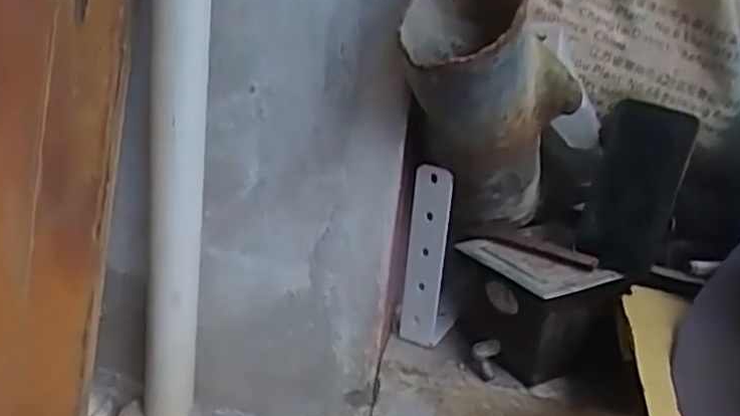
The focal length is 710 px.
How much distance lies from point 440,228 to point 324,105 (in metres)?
0.166

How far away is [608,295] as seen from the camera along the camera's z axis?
694 mm

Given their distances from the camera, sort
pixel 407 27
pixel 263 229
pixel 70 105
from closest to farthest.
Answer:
pixel 407 27
pixel 70 105
pixel 263 229

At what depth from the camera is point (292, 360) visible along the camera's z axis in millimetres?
748

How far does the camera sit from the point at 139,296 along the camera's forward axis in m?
0.760

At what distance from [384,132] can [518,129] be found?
115 millimetres

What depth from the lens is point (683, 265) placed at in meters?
0.727

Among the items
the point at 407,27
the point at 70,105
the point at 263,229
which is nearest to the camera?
the point at 407,27

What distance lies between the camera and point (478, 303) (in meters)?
0.789

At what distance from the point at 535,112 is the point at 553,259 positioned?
0.563 feet

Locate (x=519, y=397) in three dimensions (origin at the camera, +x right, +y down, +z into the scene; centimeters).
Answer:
(14.8, 18.7, 70.5)

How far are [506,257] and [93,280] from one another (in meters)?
0.391

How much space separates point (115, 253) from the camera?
2.423ft

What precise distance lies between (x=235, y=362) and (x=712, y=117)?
552 millimetres

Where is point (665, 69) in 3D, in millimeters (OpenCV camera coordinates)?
(289, -135, 698)

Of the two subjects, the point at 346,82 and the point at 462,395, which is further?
the point at 462,395

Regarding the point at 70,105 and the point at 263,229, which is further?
the point at 263,229

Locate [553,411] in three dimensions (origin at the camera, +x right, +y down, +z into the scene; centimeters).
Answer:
(18.0, 20.0, 70.1)

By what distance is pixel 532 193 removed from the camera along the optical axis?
2.393 feet

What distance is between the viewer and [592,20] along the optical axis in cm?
67.8

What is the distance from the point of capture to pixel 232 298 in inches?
28.70

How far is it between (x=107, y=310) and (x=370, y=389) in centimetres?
29.4

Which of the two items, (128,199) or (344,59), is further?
(128,199)
